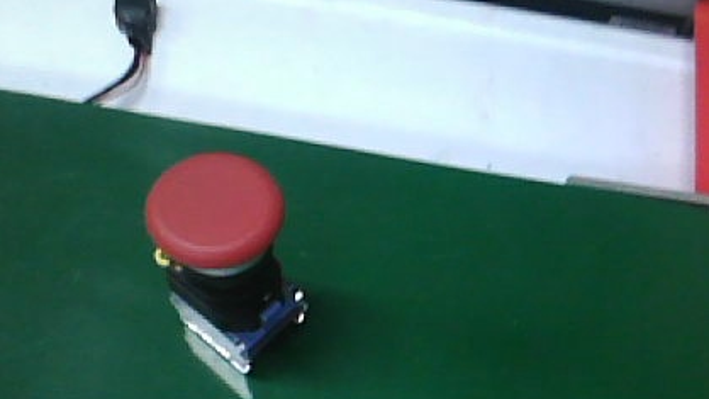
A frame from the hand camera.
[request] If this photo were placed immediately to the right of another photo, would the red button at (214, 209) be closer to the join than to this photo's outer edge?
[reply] Yes
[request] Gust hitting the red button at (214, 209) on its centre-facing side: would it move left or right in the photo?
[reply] Left
